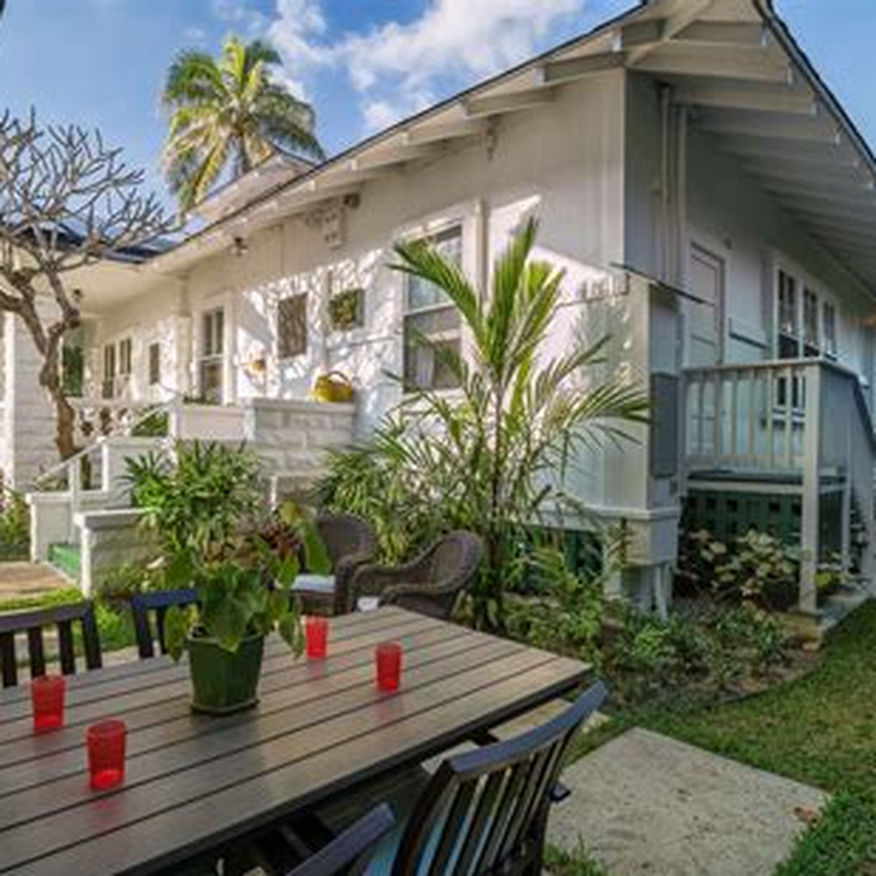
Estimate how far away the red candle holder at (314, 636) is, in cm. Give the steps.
Opposite edges: (316, 616), (316, 661)
Physical size ≈ 14.6 cm
Size in the image = 661 − 616 = 45 px
Focal length ≈ 640 px
Depth = focal length × physical size / size in the image = 640 × 14.6 / 45 = 207.6 cm
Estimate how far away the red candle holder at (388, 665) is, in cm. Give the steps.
Opposite edges: (388, 642), (388, 693)
Physical size ≈ 14.3 cm
Size in the image = 693 − 642 = 51 px
Depth = focal length × physical size / size in the image = 640 × 14.3 / 51 = 179.5 cm
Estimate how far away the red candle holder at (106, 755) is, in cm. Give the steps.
Opposite edges: (107, 718), (107, 791)
Physical size ≈ 14.6 cm
Size in the image = 791 − 718 = 73 px
Depth = focal length × physical size / size in the image = 640 × 14.6 / 73 = 128.0 cm
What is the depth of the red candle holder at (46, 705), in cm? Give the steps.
Opposite edges: (48, 675), (48, 733)
Physical size ≈ 13.9 cm
Size in the image = 733 − 675 = 58 px
Depth = focal length × physical size / size in the image = 640 × 13.9 / 58 = 153.4 cm
